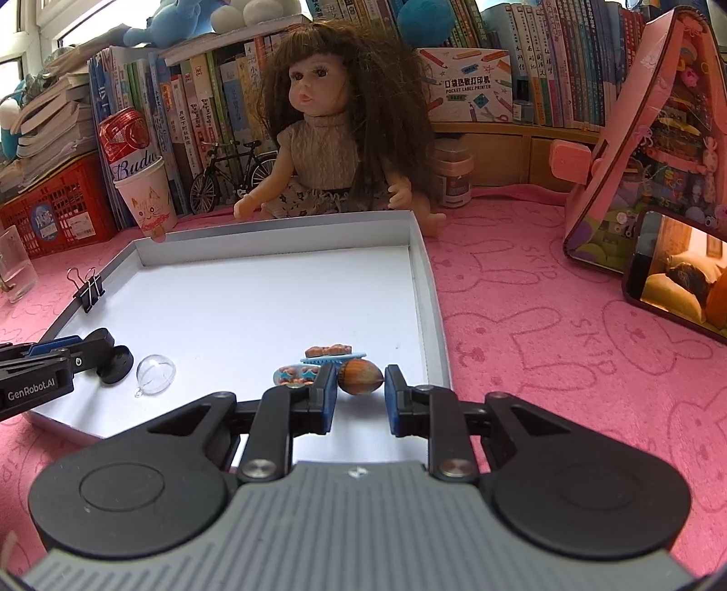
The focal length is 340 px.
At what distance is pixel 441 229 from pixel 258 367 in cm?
22.3

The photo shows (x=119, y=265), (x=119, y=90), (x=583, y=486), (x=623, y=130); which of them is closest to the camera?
(x=583, y=486)

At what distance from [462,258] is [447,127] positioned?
192mm

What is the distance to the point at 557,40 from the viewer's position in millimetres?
299

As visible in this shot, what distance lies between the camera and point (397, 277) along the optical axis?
0.869 feet

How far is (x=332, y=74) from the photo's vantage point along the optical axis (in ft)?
0.895

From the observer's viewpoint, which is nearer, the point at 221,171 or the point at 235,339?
the point at 235,339

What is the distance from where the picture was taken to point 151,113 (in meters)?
0.380

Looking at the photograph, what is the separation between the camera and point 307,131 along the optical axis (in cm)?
32.8

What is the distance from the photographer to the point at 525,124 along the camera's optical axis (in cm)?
36.0

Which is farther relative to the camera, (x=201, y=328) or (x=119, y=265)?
(x=119, y=265)

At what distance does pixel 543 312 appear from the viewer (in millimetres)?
219

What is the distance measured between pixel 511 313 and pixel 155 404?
0.248 m

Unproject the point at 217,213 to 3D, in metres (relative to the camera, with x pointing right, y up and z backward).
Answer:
(-0.196, 0.105, -0.431)

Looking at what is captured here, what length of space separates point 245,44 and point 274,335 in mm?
394

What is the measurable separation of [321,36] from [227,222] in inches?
10.21

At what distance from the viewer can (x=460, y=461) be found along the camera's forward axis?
59 mm

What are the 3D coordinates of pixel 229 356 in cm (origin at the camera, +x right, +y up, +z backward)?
(-8.7, -4.4, -21.2)

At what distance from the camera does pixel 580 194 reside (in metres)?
0.261

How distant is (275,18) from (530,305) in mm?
460

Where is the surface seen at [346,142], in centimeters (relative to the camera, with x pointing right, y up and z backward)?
(-1.3, 14.9, -32.0)

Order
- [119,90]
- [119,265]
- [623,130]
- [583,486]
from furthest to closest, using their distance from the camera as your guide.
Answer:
1. [119,90]
2. [119,265]
3. [623,130]
4. [583,486]
